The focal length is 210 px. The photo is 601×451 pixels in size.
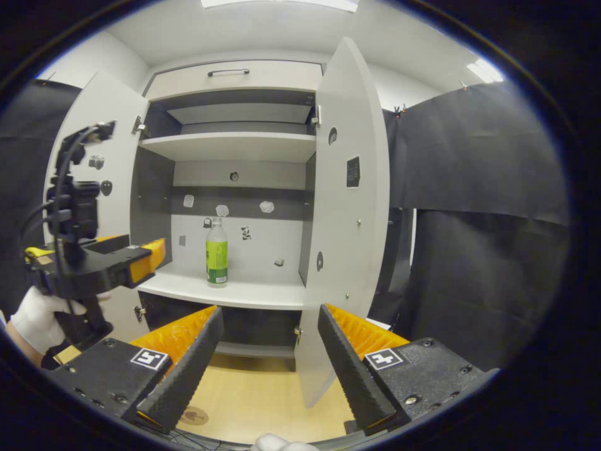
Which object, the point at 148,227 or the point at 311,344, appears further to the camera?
the point at 148,227

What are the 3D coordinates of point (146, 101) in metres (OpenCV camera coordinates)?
(-0.392, -0.399, 0.316)

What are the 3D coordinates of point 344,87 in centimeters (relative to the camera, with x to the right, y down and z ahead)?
(7.9, -24.0, 23.5)

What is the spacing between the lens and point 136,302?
37.4cm

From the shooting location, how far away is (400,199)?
1.032 meters

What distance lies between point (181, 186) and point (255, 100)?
1.467 feet

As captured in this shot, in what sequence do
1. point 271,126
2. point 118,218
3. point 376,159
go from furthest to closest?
point 271,126
point 118,218
point 376,159

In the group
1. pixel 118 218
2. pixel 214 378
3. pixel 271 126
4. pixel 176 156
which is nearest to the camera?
pixel 118 218

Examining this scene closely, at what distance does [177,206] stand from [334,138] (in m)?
0.629

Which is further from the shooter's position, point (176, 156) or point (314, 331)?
point (176, 156)

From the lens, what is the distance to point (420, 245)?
3.021ft

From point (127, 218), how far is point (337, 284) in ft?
1.642

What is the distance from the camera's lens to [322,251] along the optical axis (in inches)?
14.66

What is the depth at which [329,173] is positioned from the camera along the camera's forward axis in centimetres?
34.9

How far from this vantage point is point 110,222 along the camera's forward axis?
0.292 meters

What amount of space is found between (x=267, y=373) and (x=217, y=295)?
1.206 ft

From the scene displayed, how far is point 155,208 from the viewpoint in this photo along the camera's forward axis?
1.690 ft

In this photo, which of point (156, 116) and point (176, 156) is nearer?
point (156, 116)

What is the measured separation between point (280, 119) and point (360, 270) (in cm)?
69.0

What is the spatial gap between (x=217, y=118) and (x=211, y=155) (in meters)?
0.190

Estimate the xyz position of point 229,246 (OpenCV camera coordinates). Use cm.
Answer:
(-26.1, 8.8, 70.5)

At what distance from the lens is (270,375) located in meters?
0.473

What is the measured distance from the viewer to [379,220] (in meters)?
0.188
